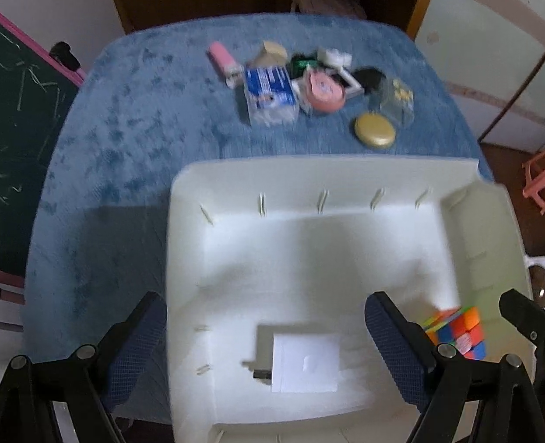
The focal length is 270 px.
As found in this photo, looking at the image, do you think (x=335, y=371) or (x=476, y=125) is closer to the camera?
(x=335, y=371)

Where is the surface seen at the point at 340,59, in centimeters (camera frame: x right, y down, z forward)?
(9.2, -21.4, 30.3)

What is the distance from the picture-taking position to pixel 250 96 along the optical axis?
28.5 centimetres

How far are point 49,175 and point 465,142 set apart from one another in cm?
60.4

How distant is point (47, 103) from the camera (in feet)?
1.245

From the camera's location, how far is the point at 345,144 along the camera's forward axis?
0.979 feet

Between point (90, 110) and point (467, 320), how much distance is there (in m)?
0.534

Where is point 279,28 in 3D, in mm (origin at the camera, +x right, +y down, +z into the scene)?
(15, -347, 394)

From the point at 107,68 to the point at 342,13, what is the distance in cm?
88.2

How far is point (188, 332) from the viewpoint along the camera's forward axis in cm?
17.7

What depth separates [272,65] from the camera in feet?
1.007

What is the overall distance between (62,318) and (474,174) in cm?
46.4

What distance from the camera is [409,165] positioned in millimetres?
202

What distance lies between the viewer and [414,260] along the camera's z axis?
0.817 feet

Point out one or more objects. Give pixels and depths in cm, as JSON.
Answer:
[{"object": "white bin", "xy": [184, 278], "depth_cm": 18.2}, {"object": "white rectangular box", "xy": [305, 362], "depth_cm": 18.7}, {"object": "pink round case", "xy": [323, 91], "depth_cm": 28.3}, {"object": "multicoloured puzzle cube", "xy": [459, 331], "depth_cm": 17.2}, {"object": "blue-white packet", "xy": [269, 95], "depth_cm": 28.4}, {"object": "gold disc", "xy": [374, 130], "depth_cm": 29.2}]

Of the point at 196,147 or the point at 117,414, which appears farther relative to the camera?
the point at 196,147

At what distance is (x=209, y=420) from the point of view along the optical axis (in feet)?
0.596

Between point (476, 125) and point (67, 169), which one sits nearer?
point (67, 169)
